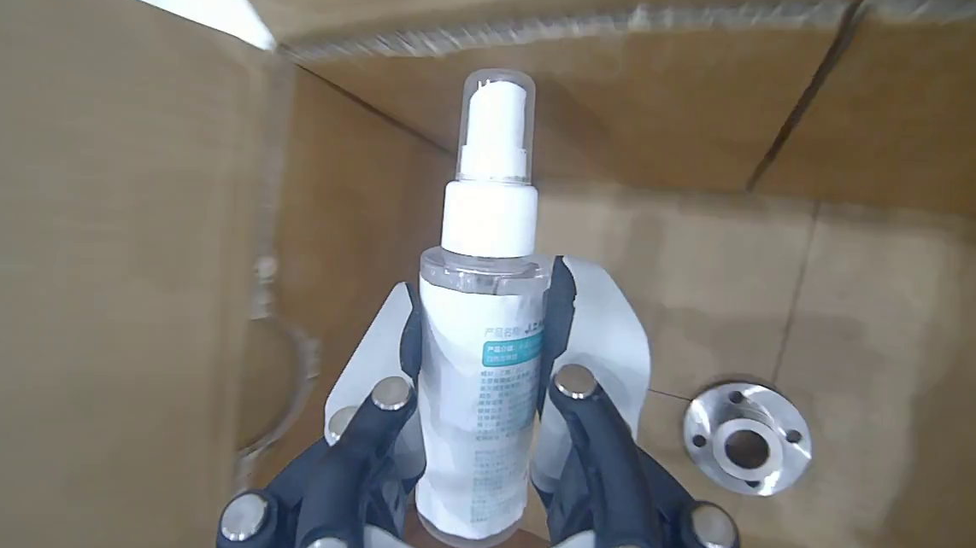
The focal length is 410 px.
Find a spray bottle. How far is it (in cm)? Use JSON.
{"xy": [483, 285], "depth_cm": 10.8}
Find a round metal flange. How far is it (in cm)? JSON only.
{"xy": [745, 435], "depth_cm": 18.9}
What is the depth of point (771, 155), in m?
0.141
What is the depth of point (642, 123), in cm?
13.6
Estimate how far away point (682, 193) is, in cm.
21.1
